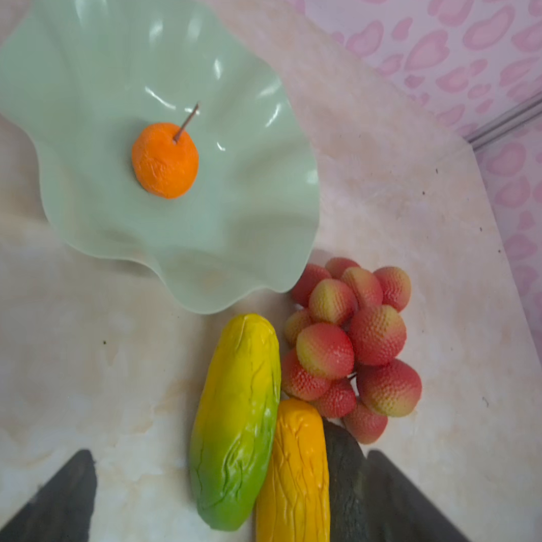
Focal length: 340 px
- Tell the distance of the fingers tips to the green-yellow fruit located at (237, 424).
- roughly 10.8 cm
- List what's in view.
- A pale green bowl, a small orange fruit-like item with a stem, a cluster of red lychee-like fruits, a green-yellow elongated fruit, a yellow-orange elongated item, a dark elongated item, gripper fingers, a marbled surface and a pink patterned covering.
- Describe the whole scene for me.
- A wavy-edged pale green bowl sits on a light marbled surface with a small orange ball-shaped item with a stem inside it. Next to the bowl are a bunch of red lychee-like fruits, a green-yellow elongated fruit, a wrinkled yellow-orange one and a dark one. Dark gripper fingers show at the bottom, and a pink patterned covering is visible at the top right.
